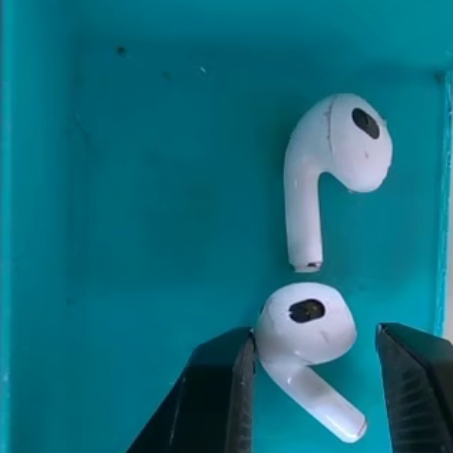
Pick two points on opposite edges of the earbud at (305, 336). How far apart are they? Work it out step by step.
Actual size ≈ 2.6 cm
Opposite edges: (300, 283), (314, 417)
Size in pixels = sqrt((314 - 300)^2 + (417 - 283)^2) = 135 px
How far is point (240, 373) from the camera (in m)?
0.08
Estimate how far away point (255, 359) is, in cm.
11.6
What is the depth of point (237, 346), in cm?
8.6
